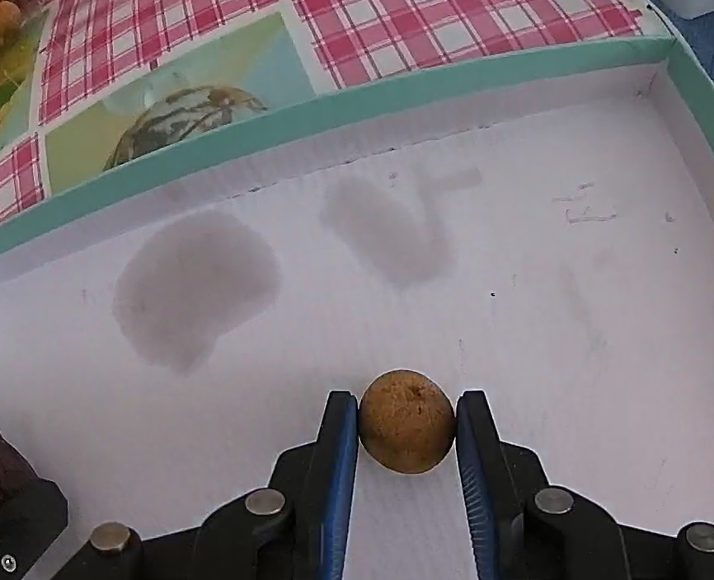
Q: What's the 3D distance the surface at x=606, y=347 to the surface at x=550, y=211, in millimeters?
A: 46
Q: What's the distance to the surface at x=278, y=184 from the camera position, in millimeters?
A: 163
Q: How much distance separates the camera from the surface at x=606, y=347, in millimeters?
A: 135
Q: Please identify which of the surface at x=489, y=237 and the surface at x=366, y=435 is nearest the camera.
A: surface at x=366, y=435
Q: Of the surface at x=78, y=245 and the surface at x=696, y=404, which is a longer way from the camera?
A: surface at x=78, y=245
Q: Is it more than 320mm from the camera to the surface at x=550, y=211? (Y/N)
A: N
